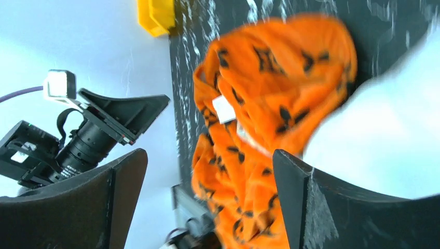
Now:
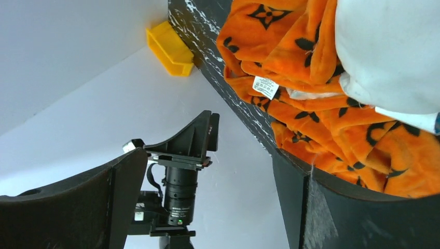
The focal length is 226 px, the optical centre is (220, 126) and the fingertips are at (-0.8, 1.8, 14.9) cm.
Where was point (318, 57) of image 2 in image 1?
[293, 139]
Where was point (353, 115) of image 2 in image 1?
[272, 181]
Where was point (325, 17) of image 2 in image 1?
[314, 114]
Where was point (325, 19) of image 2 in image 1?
[314, 116]
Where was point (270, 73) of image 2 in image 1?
[245, 114]
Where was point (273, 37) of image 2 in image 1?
[261, 83]
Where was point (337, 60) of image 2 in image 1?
[302, 149]
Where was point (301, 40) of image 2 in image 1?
[285, 110]
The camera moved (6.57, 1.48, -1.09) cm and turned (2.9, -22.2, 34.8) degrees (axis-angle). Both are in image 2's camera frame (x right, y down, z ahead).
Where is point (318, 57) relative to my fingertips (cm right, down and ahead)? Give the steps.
Same point in image 1: (293, 139)
Lens distortion: small
Without the rotation = (293, 139) rotated by (-2.9, 22.2, -34.8) degrees = (400, 70)
Disparity in x = 400 - 318 = 82 px
Pixels from centre = 400 - 220 = 180 px
Depth = (focal length * move right - pixels from centre * move ahead) / disparity = (226 * 6.57 - 180 * (-1.09)) / 82 = (1484.82 - (-196.2)) / 82 = 1681.02 / 82 = 20.5 cm
Right of the camera: about 9.0 cm
Down from the camera: about -6.4 cm
From the fingertips = (right, down, depth) - fingertips = (9.0, -6.4, 20.5) - (-0.8, 1.8, 14.9) = (9.8, -8.2, 5.6) cm
Between the fingers? no
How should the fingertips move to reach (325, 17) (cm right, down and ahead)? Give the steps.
Same point in image 1: (314, 114)
Lens distortion: small
Without the rotation = (314, 114) rotated by (-2.9, 22.2, -34.8) degrees = (406, 28)
Disparity in x = 406 - 325 = 81 px
Pixels from centre = 406 - 220 = 186 px
Depth = (focal length * move right - pixels from centre * move ahead) / disparity = (226 * 6.57 - 186 * (-1.09)) / 81 = (1484.82 - (-202.74)) / 81 = 1687.56 / 81 = 20.8 cm
Right of the camera = (x - centre x) * depth / focal length = (325 - 220) * 20.8 / 226 = 9.7 cm
Down from the camera = (y - centre y) * depth / focal length = (17 - 126) * 20.8 / 226 = -10.0 cm
From the fingertips = (right, down, depth) - fingertips = (9.7, -10.0, 20.8) - (-0.8, 1.8, 14.9) = (10.5, -11.8, 5.9) cm
Between the fingers? no
